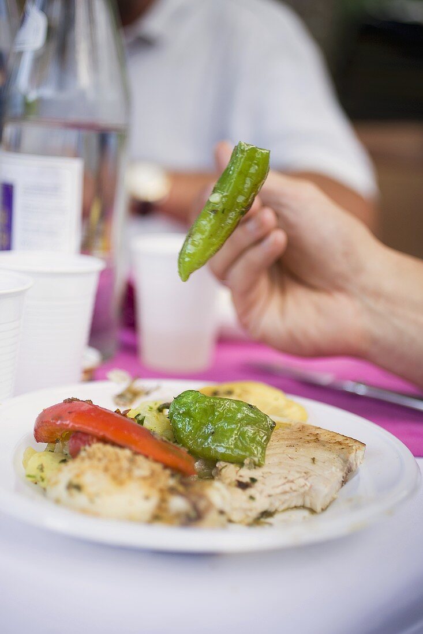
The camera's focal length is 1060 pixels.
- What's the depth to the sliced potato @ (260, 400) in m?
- 0.568 metres.
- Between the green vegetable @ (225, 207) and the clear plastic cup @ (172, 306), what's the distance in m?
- My estimate is 0.209 metres.
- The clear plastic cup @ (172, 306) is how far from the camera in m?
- 0.700 metres, roughly.
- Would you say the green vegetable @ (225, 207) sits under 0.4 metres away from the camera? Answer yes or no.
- No.
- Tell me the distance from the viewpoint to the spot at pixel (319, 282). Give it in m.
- Depth: 0.711 metres.
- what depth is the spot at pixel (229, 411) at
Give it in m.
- That's 0.483 metres.
